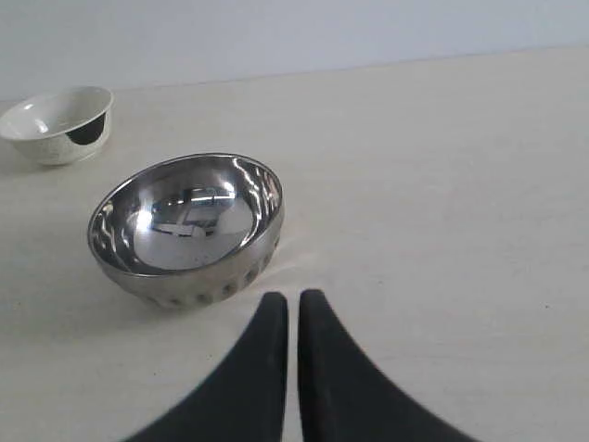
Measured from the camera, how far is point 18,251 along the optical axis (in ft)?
1.328

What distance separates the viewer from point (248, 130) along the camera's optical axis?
21.12 inches

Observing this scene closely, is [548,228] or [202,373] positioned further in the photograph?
[548,228]

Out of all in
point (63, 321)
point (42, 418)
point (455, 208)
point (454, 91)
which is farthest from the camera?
point (454, 91)

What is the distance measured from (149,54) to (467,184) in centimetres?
46.4

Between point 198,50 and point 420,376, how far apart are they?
0.525 meters

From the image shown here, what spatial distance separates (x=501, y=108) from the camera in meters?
0.516

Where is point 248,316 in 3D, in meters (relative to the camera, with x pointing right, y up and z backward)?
(-0.033, -0.068, -0.328)

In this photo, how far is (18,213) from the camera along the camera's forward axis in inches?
17.67

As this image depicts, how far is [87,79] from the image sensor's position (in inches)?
25.89

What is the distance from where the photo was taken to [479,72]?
59.4cm

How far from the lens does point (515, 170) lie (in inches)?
16.80

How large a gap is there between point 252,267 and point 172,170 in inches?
4.68

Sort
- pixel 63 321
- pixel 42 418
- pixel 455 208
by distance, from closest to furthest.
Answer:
1. pixel 42 418
2. pixel 63 321
3. pixel 455 208

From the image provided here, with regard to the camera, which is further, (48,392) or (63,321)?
(63,321)

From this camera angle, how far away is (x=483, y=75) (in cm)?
58.6

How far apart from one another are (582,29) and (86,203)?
2.175 feet

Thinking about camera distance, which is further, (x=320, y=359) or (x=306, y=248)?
(x=306, y=248)

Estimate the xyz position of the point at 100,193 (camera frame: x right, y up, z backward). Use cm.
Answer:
(-19.6, 2.8, -46.3)

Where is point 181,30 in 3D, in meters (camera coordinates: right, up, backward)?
(-0.153, 0.258, -0.612)

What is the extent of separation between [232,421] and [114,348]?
284 millimetres

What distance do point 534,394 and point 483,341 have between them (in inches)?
1.58

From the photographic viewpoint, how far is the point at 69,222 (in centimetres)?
43.0
